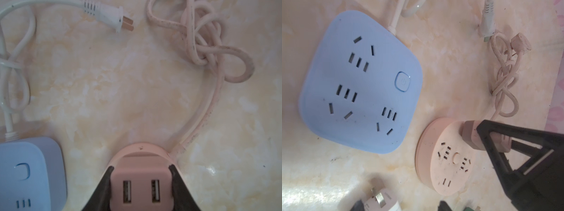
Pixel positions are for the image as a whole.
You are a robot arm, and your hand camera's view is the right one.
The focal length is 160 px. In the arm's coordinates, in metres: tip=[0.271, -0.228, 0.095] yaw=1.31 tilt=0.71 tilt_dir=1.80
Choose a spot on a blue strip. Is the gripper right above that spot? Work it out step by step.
Blue strip: at (360, 84)
Going straight down, the gripper lands at: (350, 161)
Offset right in the image ≈ 0.001 m
Offset up in the image ≈ 0.072 m
Image right, in the arm's axes = (cos(yaw), sin(yaw)) = (cos(1.31), sin(1.31)) = (0.258, 0.966)
Image up, in the arm's axes = (-sin(yaw), cos(yaw)) = (-0.966, 0.258)
Move = offset right × image right + offset up × image up = 0.001 × (0.258, 0.966) + 0.072 × (-0.966, 0.258) = (-0.069, 0.020) m
New position = tip + move = (0.271, -0.228) + (-0.069, 0.020) = (0.202, -0.208) m
Length of the move = √((-0.069)² + 0.020²) = 0.072 m
Lined up (within 0.02 m)? 0.072 ≥ 0.02, so no
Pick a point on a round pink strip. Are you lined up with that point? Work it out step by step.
Round pink strip: at (444, 165)
Going straight down, the gripper lands at: (350, 161)
Offset right in the image ≈ 0.109 m
Offset up in the image ≈ -0.022 m
Image right, in the arm's axes = (cos(yaw), sin(yaw)) = (cos(1.31), sin(1.31)) = (0.258, 0.966)
Image up, in the arm's axes = (-sin(yaw), cos(yaw)) = (-0.966, 0.258)
Move = offset right × image right + offset up × image up = 0.109 × (0.258, 0.966) + (-0.022) × (-0.966, 0.258) = (0.049, 0.100) m
New position = tip + move = (0.271, -0.228) + (0.049, 0.100) = (0.320, -0.128) m
Length of the move = √(0.049² + 0.100²) = 0.111 m
Lined up (within 0.02 m)? 0.111 ≥ 0.02, so no
